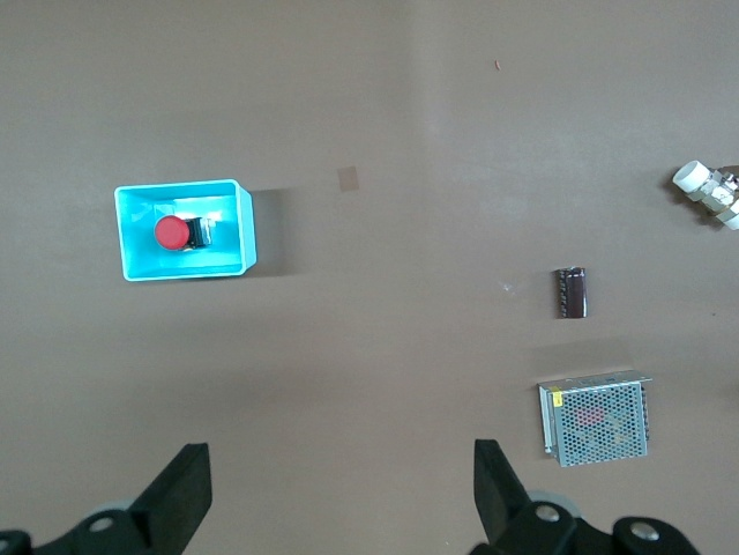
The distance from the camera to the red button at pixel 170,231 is 50.2 cm.
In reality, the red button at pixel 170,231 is 3.7 cm wide.
